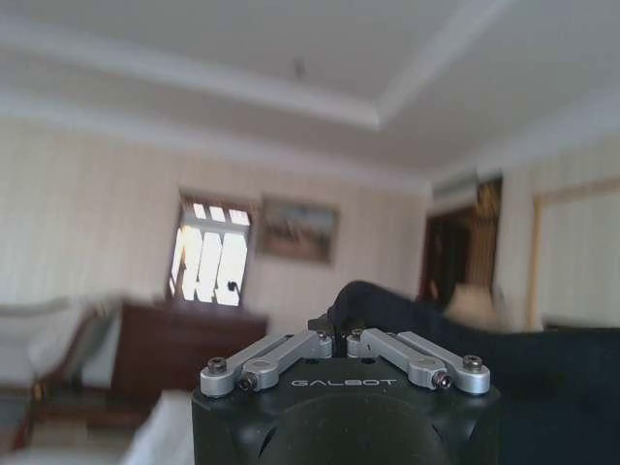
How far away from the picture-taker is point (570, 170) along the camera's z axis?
2344mm

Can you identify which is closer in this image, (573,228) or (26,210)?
(573,228)

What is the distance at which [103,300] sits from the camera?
2.736 m

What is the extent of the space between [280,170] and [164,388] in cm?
218.9

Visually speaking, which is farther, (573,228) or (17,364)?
(17,364)

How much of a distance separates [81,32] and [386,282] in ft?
10.651

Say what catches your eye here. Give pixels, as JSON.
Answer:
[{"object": "black fabric", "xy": [551, 372]}]

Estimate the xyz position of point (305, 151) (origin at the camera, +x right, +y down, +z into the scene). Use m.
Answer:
(-0.051, -0.854, 3.793)

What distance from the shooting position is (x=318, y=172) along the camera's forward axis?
152.41 inches

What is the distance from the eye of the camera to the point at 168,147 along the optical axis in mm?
3579

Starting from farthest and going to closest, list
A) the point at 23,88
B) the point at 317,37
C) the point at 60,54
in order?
the point at 23,88, the point at 60,54, the point at 317,37

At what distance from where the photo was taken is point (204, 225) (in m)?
3.554

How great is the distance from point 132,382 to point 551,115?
11.644ft

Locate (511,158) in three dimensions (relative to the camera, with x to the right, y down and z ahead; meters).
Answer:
(1.531, -0.606, 2.900)

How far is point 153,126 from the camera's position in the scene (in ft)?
11.713

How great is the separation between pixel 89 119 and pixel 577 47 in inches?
144.64

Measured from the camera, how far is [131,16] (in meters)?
2.206

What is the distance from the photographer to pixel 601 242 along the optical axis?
2071 mm
